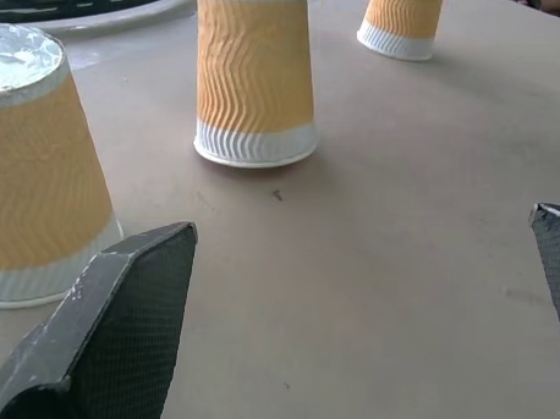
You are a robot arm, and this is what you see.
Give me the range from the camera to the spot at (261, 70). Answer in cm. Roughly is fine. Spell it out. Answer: Twenty-four centimetres
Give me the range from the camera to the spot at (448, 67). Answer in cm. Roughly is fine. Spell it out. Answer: Forty-three centimetres
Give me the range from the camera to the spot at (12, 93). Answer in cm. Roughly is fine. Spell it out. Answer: Fifteen centimetres
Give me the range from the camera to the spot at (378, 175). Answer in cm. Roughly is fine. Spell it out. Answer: Twenty-nine centimetres
